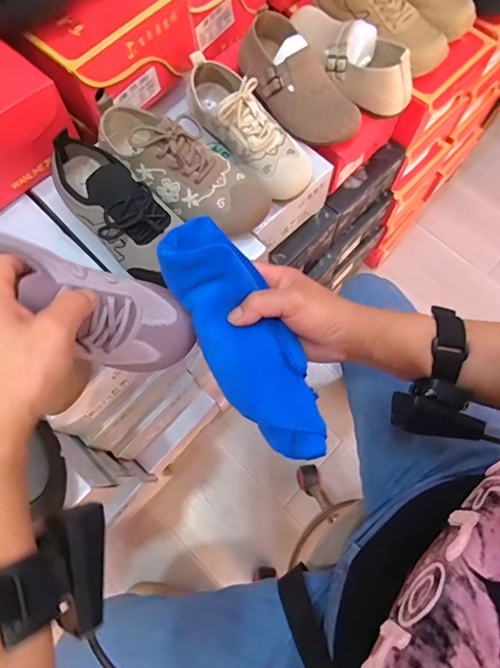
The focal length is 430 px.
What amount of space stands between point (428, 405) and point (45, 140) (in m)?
0.508

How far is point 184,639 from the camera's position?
0.443 meters

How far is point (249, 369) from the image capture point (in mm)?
352

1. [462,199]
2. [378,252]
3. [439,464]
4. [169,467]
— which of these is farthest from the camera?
[462,199]

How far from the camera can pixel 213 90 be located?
613 millimetres

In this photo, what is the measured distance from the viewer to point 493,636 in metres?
0.200

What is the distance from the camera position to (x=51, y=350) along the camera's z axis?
0.835 feet

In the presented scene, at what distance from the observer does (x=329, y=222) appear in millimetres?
695

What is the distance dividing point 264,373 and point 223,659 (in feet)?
0.973

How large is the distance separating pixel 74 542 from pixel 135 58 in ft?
1.748

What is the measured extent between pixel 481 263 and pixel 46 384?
1.186m

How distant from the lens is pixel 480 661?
19.6cm

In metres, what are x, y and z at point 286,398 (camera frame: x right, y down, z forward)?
(0.030, 0.053, 0.353)

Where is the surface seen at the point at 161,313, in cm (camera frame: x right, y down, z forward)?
(-7.4, -1.8, 35.8)

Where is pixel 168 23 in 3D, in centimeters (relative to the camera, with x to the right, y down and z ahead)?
(-10.3, -39.2, 52.6)

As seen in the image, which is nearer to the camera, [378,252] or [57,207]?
[57,207]

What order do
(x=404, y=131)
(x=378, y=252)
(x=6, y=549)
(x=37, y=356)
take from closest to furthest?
(x=6, y=549)
(x=37, y=356)
(x=404, y=131)
(x=378, y=252)

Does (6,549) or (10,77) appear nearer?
(6,549)

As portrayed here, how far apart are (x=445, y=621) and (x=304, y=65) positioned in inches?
25.38

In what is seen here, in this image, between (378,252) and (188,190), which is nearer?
(188,190)

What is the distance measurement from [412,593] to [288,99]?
590 mm

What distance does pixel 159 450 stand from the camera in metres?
0.718

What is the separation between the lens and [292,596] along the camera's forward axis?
45.6cm
